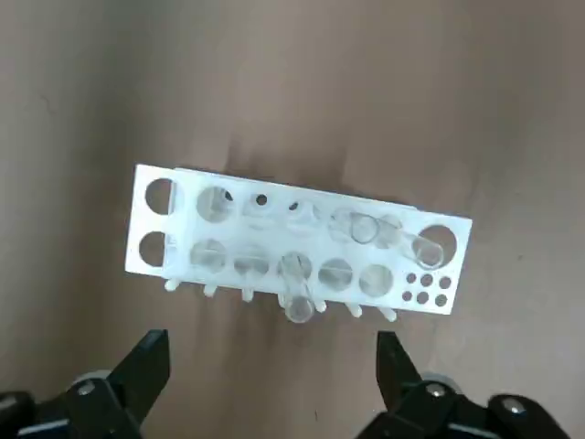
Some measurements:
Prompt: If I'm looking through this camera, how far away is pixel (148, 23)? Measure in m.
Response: 0.288 m

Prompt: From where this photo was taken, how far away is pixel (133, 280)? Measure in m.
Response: 0.313 m

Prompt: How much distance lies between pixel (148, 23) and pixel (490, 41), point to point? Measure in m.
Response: 0.293 m

